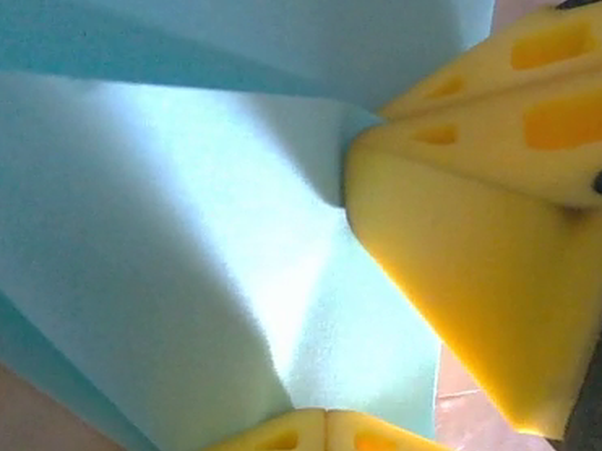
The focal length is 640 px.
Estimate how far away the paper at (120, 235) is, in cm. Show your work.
Physical size ≈ 3.3 cm
Edges: (99, 389), (142, 87)
Size in pixels = √((142 - 99)² + (389 - 87)²) = 305 px
Distance from the camera = focal length · physical size / size in pixels = 640 · 3.3 / 305 = 6.9 cm
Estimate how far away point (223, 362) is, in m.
0.082
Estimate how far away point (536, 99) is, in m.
0.072
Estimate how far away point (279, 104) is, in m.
0.078
